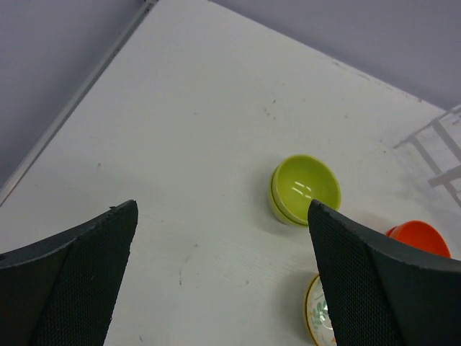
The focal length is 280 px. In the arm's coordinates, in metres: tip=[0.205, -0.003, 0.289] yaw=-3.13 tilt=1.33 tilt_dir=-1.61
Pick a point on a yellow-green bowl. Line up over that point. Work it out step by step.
Yellow-green bowl: at (303, 179)
Spot straight below the gripper: (180, 283)
Gap right in the picture ≈ 0.188 m
Gap up in the picture ≈ 0.164 m
Picture right, in the arm's axes = (cos(yaw), sin(yaw)) = (cos(-3.13), sin(-3.13)) = (-1.000, -0.012)
Picture up, in the arm's axes = (-sin(yaw), cos(yaw)) = (0.012, -1.000)
Move = gap right * picture right + gap up * picture up = 0.188 * (-1.000, -0.012) + 0.164 * (0.012, -1.000) = (-0.186, -0.166) m
Target = tip + move = (0.205, -0.003) + (-0.186, -0.166) = (0.019, -0.169) m
Length of the move = sqrt((-0.186)^2 + (-0.166)^2) = 0.249 m
Already lined up (within 0.02 m)? 0.249 >= 0.02, so no
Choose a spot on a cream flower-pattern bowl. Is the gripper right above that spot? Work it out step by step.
Cream flower-pattern bowl: at (315, 316)
Spot straight below the gripper: (180, 283)
Gap right in the picture ≈ 0.202 m
Gap up in the picture ≈ -0.041 m
Picture right, in the arm's axes = (cos(yaw), sin(yaw)) = (cos(-3.13), sin(-3.13)) = (-1.000, -0.012)
Picture up, in the arm's axes = (-sin(yaw), cos(yaw)) = (0.012, -1.000)
Move = gap right * picture right + gap up * picture up = 0.202 * (-1.000, -0.012) + (-0.041) * (0.012, -1.000) = (-0.202, 0.039) m
Target = tip + move = (0.205, -0.003) + (-0.202, 0.039) = (0.003, 0.036) m
Length of the move = sqrt((-0.202)^2 + 0.039^2) = 0.206 m
Lined up (within 0.02 m)? 0.206 >= 0.02, so no
